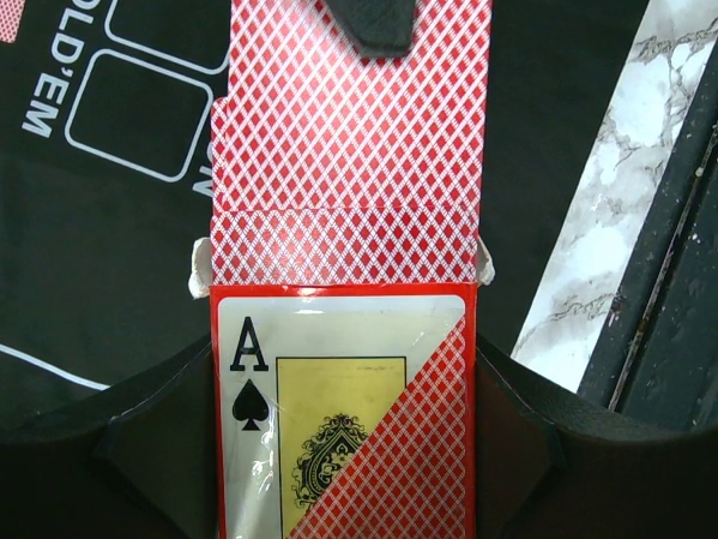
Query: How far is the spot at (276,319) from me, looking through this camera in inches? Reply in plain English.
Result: Seen from the camera, the spot at (276,319) lies at a depth of 4.4 inches.
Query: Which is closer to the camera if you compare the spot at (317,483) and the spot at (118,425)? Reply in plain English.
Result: Of the spot at (317,483) and the spot at (118,425), the shallower in depth is the spot at (118,425).
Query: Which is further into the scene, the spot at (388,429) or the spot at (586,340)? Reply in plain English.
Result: Between the spot at (586,340) and the spot at (388,429), the one that lies farther from the camera is the spot at (586,340).
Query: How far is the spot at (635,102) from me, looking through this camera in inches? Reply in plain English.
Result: In camera coordinates, the spot at (635,102) has a depth of 11.7 inches.
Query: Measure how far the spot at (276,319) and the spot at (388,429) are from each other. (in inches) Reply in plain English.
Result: The spot at (388,429) lies at a distance from the spot at (276,319) of about 1.5 inches.
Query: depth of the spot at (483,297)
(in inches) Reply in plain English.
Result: The z-distance from the camera to the spot at (483,297) is 11.9 inches.
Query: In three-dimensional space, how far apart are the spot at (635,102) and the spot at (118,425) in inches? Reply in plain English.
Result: Measured in 3D, the distance from the spot at (635,102) to the spot at (118,425) is 13.3 inches.
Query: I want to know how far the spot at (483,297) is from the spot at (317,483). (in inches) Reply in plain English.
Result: The actual distance between the spot at (483,297) and the spot at (317,483) is close to 8.4 inches.
